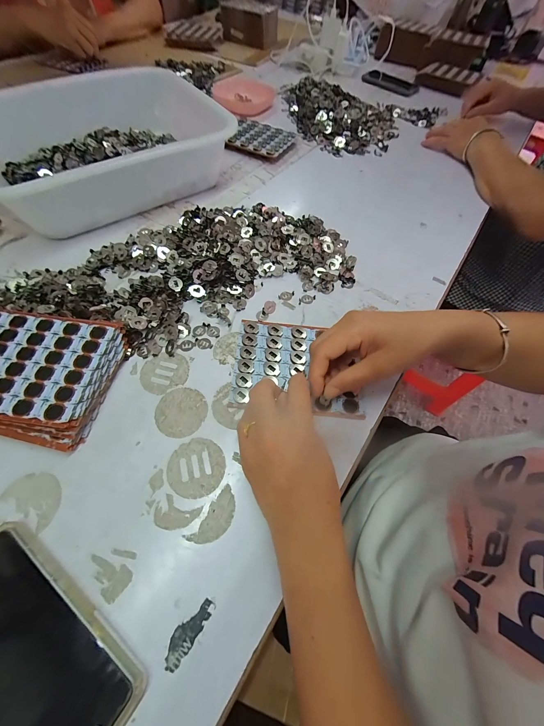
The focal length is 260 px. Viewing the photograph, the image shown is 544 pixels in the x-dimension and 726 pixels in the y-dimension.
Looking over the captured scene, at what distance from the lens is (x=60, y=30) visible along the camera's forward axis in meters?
0.66

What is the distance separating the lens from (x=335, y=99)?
0.62 meters

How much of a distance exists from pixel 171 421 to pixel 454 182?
683mm

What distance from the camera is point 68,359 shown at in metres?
0.27

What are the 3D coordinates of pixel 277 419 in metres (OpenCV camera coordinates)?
(0.005, 0.046, 0.215)

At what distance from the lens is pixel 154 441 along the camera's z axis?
26.7 cm

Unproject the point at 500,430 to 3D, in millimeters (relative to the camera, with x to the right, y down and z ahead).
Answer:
(955, 284, 1100)

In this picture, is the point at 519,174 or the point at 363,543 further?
the point at 519,174

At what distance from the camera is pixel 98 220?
409mm

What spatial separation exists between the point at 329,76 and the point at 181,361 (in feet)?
3.41

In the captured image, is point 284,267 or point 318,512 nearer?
point 318,512

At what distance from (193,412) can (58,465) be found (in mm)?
132

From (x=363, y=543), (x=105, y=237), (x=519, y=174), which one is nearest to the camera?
(x=363, y=543)

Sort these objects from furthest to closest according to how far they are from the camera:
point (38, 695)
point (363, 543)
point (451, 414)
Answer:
point (451, 414) > point (363, 543) > point (38, 695)

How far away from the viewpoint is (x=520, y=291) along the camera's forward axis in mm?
603

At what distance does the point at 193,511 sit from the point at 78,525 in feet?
0.32

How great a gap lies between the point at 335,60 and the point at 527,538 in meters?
1.25

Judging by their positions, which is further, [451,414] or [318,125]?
[451,414]

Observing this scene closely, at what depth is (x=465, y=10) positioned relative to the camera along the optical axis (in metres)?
1.10

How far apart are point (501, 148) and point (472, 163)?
5.1 cm

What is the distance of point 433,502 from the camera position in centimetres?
27.3

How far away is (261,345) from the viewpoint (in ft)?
1.06

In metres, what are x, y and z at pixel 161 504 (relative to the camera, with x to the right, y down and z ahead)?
(-0.101, 0.129, 0.240)
